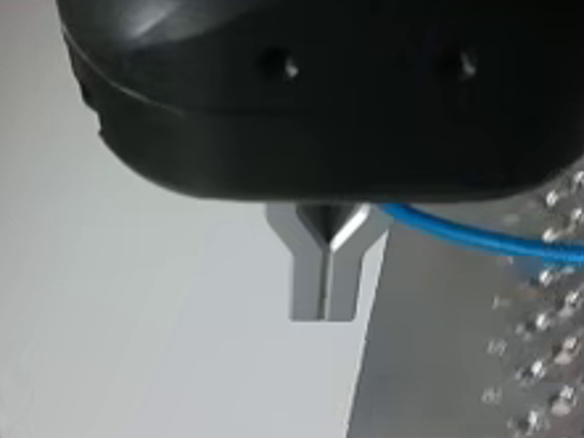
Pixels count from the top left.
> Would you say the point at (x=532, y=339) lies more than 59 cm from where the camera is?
no
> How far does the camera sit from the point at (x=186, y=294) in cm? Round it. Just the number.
123
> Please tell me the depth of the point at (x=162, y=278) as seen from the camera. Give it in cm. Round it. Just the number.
127
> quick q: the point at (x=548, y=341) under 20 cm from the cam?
no
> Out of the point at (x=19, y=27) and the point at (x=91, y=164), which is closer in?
point at (x=91, y=164)
